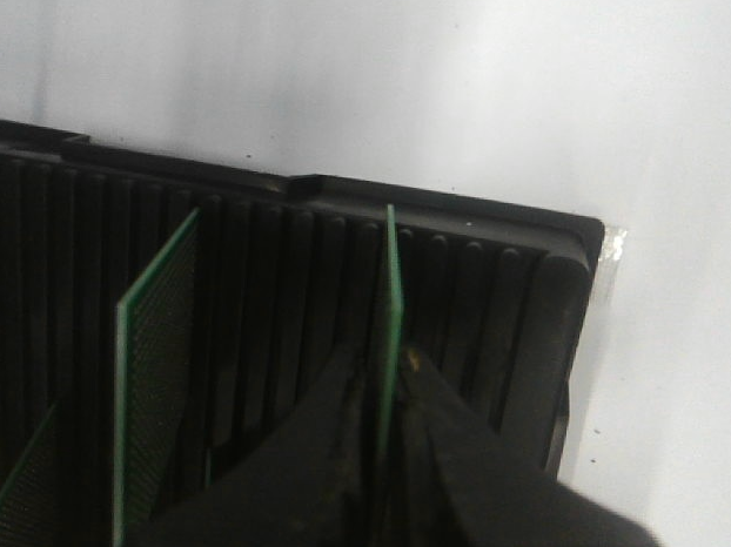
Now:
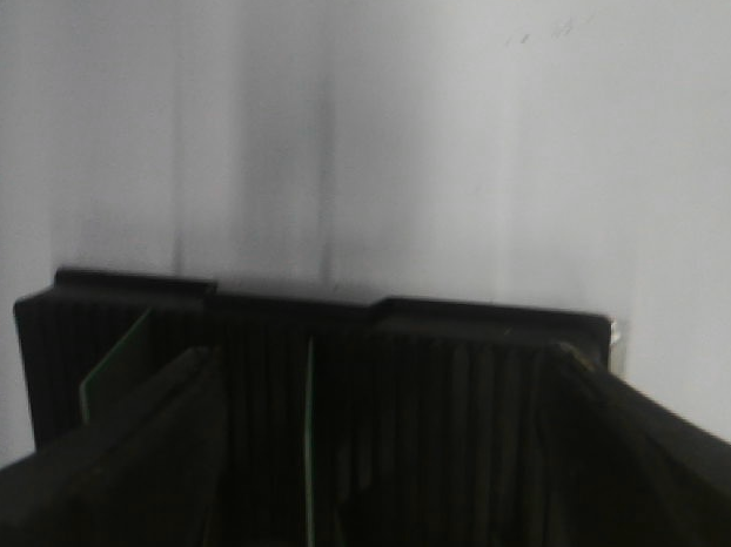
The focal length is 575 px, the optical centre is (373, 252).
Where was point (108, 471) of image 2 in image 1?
on the gripper
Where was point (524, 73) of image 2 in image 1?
out of view
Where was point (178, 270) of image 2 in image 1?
[40, 117]
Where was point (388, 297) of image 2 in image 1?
[317, 173]
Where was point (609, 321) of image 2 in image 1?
[604, 227]
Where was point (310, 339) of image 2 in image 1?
[198, 207]
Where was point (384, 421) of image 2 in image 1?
[290, 329]
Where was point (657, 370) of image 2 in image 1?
[657, 297]
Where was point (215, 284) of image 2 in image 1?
[88, 135]
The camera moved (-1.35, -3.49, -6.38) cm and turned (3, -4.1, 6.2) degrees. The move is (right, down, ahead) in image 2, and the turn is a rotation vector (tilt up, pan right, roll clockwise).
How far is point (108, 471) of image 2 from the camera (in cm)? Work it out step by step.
In image 1: it moves with the camera, so can't triangulate
Estimated depth ≈ 7.2 cm
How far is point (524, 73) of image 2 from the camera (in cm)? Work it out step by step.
In image 1: out of view, so can't triangulate
Estimated depth ≈ 23.6 cm
